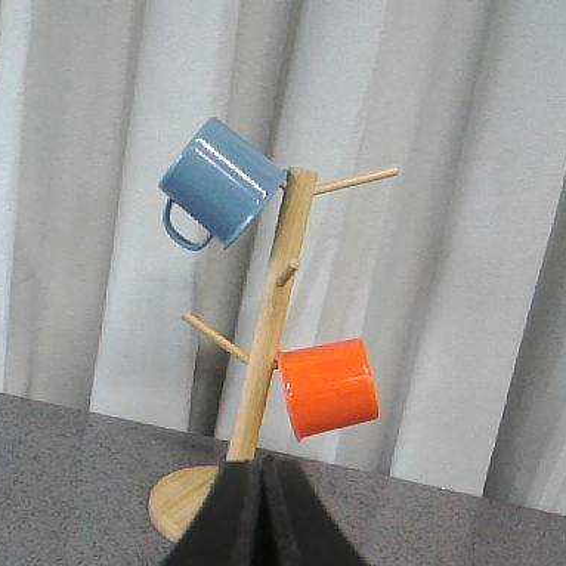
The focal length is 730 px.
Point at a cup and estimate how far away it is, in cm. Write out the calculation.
Position in the image: (222, 181)
Edge pixels: (173, 163), (251, 221)
Apparent size = √((251 - 173)² + (221 - 163)²) = 97 px
True size ≈ 6.8 cm
Depth = focal length · true size / apparent size = 730 · 6.8 / 97 = 51.2 cm
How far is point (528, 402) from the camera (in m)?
0.72
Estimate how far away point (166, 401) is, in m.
0.73
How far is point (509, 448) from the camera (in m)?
0.74
